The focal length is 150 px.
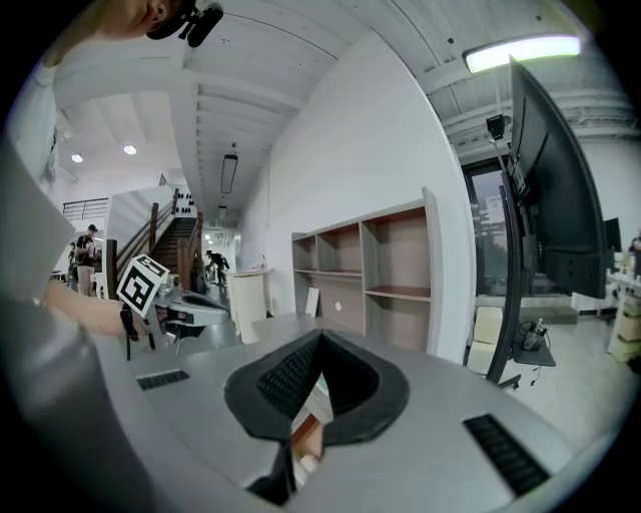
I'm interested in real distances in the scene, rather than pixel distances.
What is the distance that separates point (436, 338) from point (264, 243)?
2137mm

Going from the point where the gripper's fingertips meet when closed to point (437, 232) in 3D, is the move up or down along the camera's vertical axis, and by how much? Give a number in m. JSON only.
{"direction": "up", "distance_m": 0.121}

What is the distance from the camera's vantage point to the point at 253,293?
1.375m

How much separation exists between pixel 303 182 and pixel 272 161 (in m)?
1.119

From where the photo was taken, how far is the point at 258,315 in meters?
1.402

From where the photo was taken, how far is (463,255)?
0.396m

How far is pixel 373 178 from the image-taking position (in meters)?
0.680

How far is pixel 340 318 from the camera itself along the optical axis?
881 mm

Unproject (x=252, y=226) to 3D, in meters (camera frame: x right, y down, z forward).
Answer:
(-1.342, -0.525, 2.727)

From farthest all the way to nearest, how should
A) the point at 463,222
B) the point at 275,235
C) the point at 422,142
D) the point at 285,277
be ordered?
the point at 275,235 > the point at 285,277 > the point at 422,142 > the point at 463,222

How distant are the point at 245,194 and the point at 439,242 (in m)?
4.040

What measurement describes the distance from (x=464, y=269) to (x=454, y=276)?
0.042 m

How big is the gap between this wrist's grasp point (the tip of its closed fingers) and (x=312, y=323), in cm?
90.4

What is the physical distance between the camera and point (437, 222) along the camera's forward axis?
42.8 cm

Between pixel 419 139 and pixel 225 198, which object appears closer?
pixel 419 139

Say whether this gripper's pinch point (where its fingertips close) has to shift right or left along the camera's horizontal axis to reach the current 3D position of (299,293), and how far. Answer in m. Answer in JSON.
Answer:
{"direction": "left", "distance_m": 0.164}

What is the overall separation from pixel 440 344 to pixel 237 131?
2.837m

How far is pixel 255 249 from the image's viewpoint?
2.554m

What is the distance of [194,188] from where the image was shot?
2477 mm

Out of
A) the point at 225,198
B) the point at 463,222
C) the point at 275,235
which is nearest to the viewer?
the point at 463,222

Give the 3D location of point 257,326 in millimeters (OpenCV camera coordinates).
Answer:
(-420, 465, 883)

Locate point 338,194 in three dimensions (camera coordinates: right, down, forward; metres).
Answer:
(0.091, -0.361, 0.882)

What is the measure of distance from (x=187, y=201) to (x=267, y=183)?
434.9 centimetres

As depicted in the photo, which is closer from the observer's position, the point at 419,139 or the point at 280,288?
the point at 419,139

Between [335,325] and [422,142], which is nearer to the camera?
[422,142]

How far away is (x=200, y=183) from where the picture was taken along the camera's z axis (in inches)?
95.11

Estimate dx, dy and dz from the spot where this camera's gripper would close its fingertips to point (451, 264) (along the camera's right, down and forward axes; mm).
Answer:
(447, -20, 323)
